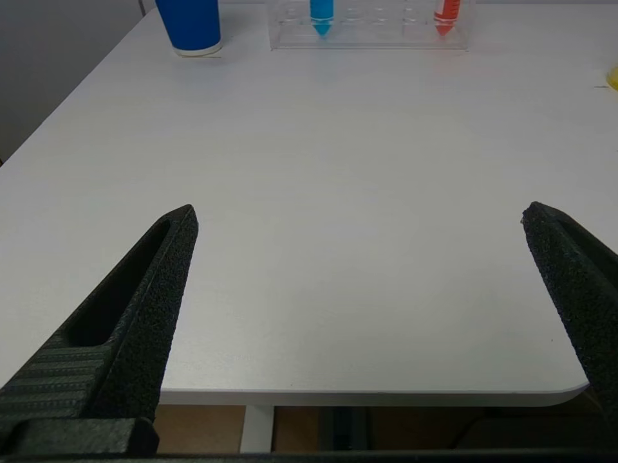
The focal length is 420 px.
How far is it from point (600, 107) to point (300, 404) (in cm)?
39.9

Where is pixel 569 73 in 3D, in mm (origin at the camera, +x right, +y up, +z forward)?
(290, 176, 441)

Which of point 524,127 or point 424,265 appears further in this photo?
point 524,127

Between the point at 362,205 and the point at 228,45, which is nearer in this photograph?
the point at 362,205

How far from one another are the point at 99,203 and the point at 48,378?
0.923 feet

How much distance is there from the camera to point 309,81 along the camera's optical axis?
44.6cm

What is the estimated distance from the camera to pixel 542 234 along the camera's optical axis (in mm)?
107

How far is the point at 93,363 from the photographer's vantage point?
0.072 meters

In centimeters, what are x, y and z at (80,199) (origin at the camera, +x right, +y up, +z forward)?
(-17.5, 2.4, 32.7)

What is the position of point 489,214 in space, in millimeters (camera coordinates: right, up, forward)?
(131, 12, 293)

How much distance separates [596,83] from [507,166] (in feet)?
0.660

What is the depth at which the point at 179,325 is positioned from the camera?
0.244 meters

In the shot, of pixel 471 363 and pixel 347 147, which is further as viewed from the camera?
pixel 347 147

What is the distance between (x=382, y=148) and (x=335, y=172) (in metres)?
0.052

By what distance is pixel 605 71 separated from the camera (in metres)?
0.443

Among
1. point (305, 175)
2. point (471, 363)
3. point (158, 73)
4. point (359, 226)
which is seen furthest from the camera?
point (158, 73)

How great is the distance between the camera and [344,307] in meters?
0.247

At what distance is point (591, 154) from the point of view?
1.105ft

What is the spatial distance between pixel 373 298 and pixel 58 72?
0.803m

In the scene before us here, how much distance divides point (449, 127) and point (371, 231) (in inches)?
6.04

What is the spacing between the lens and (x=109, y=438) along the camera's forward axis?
0.060m

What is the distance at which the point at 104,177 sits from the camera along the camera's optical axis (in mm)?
345

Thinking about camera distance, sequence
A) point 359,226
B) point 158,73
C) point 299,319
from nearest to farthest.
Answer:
point 299,319 < point 359,226 < point 158,73
